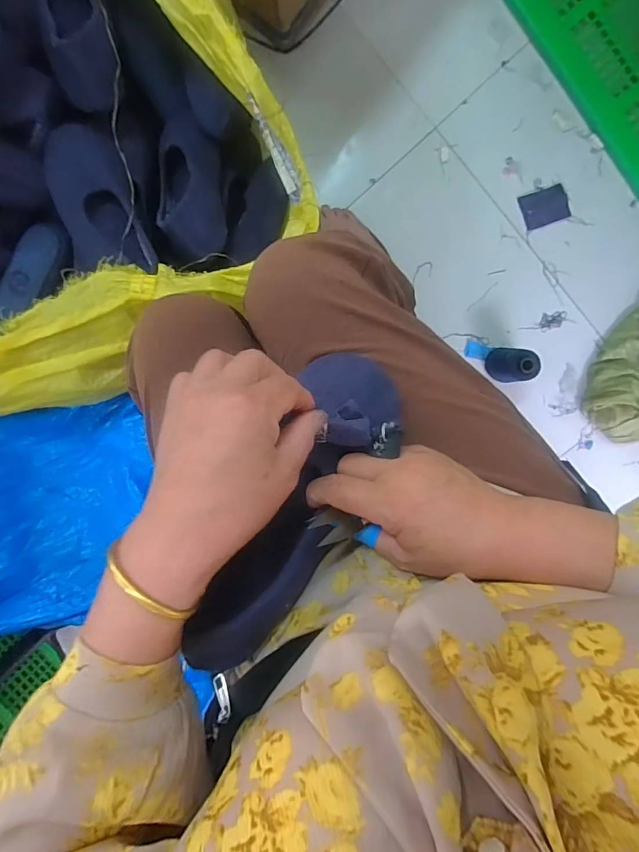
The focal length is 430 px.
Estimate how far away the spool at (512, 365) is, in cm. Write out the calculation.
Edges: (483, 365), (541, 365)
Actual size parallel to the image plane ≈ 9.8 cm
Apparent size = 541 − 483 = 58 px
Depth = focal length × actual size ÷ apparent size = 430 × 9.8 ÷ 58 = 72.7 cm
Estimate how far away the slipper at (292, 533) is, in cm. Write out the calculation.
Edges: (363, 355), (221, 673)
Actual size parallel to the image plane ≈ 25.3 cm
Apparent size = √((363 − 221)² + (673 − 355)²) = 348 px
Depth = focal length × actual size ÷ apparent size = 430 × 25.3 ÷ 348 = 31.3 cm
